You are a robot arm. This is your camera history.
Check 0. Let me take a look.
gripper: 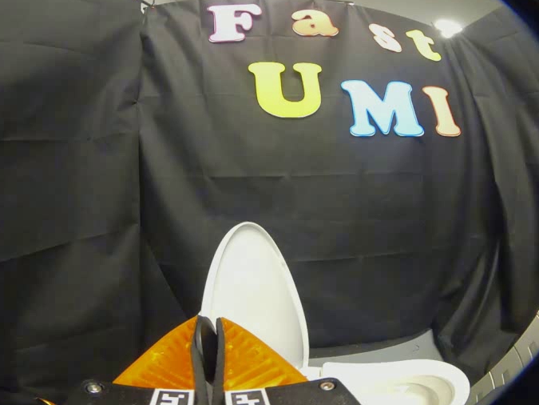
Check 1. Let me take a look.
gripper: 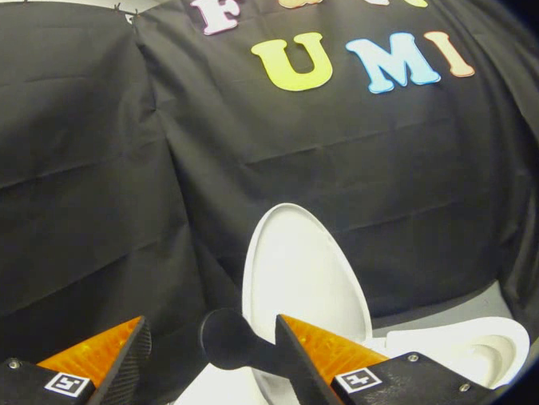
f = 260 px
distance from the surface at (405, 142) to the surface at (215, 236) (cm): 89.3
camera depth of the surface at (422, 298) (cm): 96.7
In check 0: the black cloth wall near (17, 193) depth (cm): 43.5
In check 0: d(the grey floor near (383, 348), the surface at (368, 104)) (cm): 125.7
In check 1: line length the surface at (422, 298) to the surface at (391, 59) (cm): 119.3
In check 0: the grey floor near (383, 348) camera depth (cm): 96.2
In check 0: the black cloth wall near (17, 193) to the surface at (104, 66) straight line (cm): 64.0
